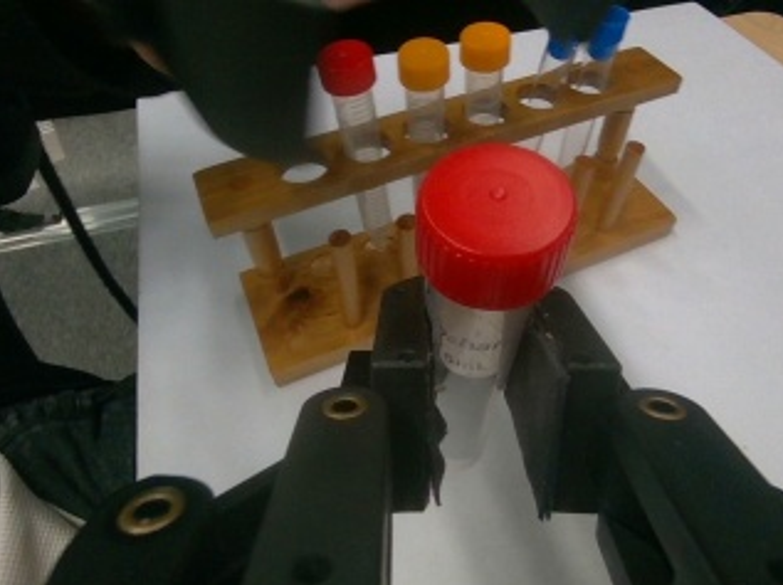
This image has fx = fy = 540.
check: width of the red cap located at x=497, y=203 < 0.04 metres? Answer in JSON.
Answer:
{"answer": true}
Is it the red cap located at x=497, y=203 or the orange cap located at x=487, y=35 that's farther from the camera? Answer in JSON.
Answer:
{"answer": "orange cap"}
